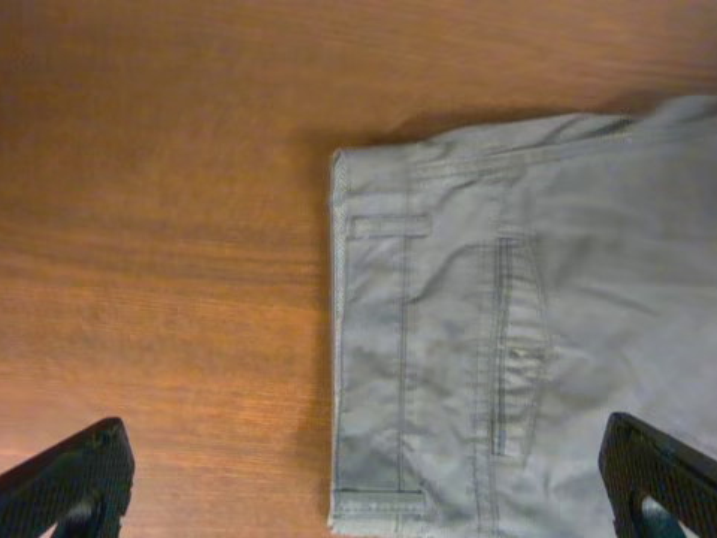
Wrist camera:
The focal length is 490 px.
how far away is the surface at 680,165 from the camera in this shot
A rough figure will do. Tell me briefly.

The depth is 34 cm.

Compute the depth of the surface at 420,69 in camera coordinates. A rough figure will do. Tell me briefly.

I'd estimate 34 cm.

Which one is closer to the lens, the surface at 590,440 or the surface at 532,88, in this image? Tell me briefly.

The surface at 590,440, I think.

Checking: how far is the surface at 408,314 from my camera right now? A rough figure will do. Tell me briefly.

It's roughly 30 cm from the lens.

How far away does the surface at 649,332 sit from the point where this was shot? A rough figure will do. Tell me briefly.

31 cm, roughly.

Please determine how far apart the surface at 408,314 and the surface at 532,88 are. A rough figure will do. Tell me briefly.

The distance is about 19 cm.

